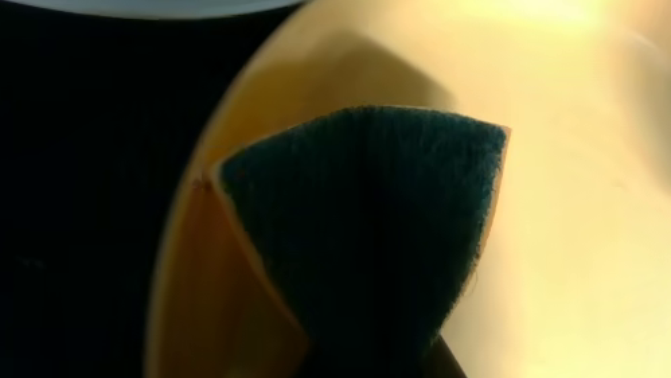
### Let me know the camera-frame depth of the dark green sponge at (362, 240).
Roughly 7.6 centimetres.

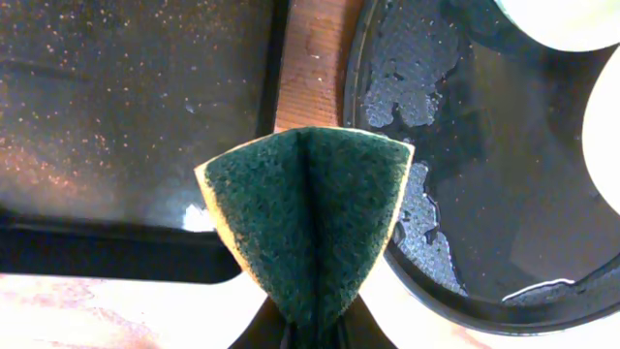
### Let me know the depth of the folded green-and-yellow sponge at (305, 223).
Roughly 7.4 centimetres.

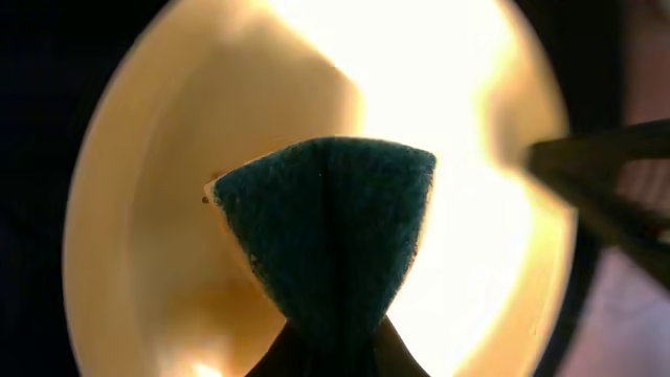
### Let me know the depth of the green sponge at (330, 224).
Roughly 7.4 centimetres.

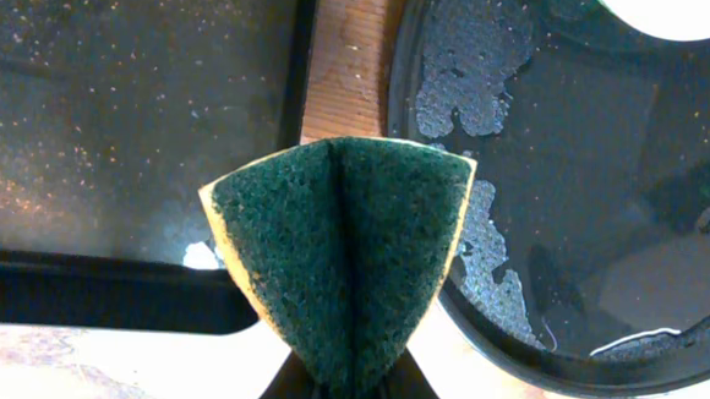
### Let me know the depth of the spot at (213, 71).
Roughly 18.9 centimetres.

